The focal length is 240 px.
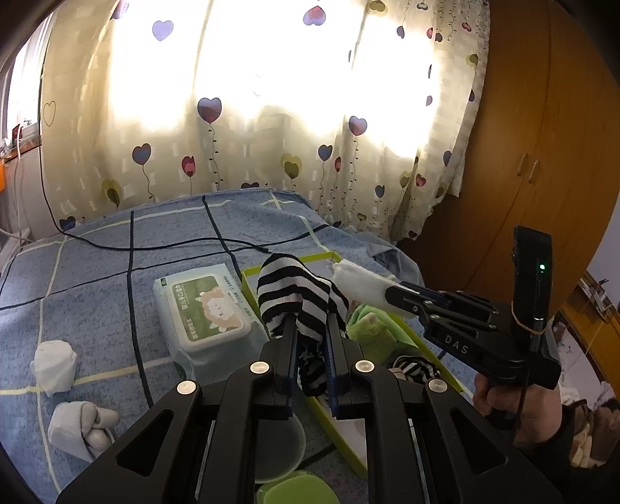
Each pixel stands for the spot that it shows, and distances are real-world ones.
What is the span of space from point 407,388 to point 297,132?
2.023 feet

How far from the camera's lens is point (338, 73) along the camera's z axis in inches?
18.65

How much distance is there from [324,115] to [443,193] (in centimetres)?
58.8

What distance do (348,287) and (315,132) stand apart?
1.558 feet

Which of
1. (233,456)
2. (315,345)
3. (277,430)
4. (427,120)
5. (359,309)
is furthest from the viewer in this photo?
(427,120)

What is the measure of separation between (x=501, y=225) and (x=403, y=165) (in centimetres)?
45.4

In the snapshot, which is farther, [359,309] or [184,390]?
[359,309]

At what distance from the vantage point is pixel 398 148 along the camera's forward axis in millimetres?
717

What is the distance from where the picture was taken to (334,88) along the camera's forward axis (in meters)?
0.51

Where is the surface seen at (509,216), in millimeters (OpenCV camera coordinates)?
(757, -165, 648)

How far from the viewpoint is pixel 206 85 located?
1.282 ft

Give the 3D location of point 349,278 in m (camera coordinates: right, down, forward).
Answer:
(0.042, 0.019, 0.240)

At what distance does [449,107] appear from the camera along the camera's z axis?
0.61 meters

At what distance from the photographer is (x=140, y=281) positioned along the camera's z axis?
0.888 ft

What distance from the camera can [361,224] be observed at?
2.899 feet

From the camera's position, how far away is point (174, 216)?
0.41 meters

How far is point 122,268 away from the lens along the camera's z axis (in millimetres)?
287

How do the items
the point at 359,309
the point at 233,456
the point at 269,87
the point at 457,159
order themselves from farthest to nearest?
the point at 457,159
the point at 269,87
the point at 359,309
the point at 233,456

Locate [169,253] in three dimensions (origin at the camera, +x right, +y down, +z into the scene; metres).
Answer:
(-0.226, -0.011, 0.341)

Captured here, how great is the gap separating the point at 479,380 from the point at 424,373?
3.31 inches

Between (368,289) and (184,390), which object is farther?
(368,289)

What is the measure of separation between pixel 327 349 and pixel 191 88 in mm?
569

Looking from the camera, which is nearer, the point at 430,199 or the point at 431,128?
the point at 431,128
